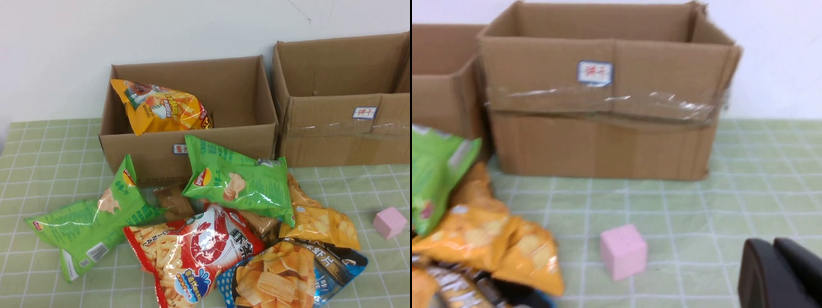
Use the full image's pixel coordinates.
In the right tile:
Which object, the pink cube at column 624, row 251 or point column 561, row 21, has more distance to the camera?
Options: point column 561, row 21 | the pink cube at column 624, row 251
point column 561, row 21

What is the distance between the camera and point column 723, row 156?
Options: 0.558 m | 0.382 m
0.558 m

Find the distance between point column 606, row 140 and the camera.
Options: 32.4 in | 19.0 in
19.0 in

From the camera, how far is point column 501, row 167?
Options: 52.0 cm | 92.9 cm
52.0 cm

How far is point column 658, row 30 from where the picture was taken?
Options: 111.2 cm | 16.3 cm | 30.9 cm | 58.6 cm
58.6 cm

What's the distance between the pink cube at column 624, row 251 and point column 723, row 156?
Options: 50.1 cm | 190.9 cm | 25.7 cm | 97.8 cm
25.7 cm

